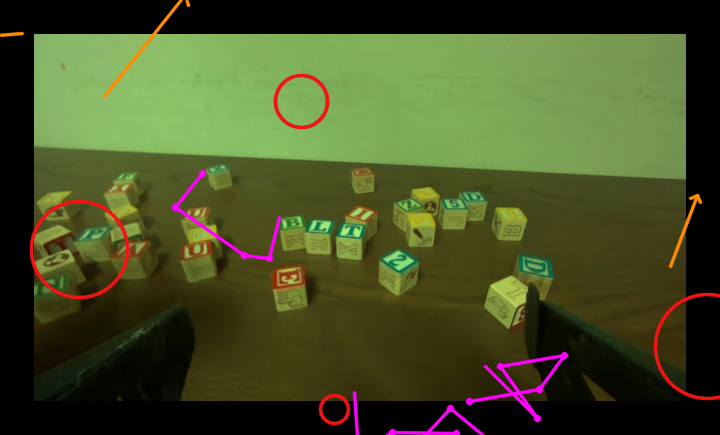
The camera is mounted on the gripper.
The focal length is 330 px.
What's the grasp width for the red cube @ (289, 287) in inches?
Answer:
1.2in
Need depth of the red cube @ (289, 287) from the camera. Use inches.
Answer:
12.0in
